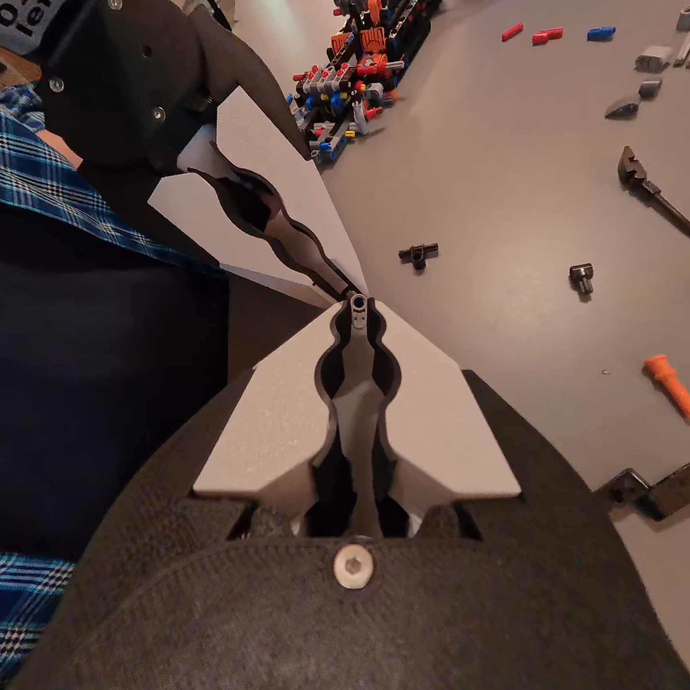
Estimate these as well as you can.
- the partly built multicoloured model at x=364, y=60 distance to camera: 27.6 centimetres
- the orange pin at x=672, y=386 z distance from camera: 12.2 centimetres
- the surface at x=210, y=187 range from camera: 14.7 centimetres
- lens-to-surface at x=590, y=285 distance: 14.9 centimetres
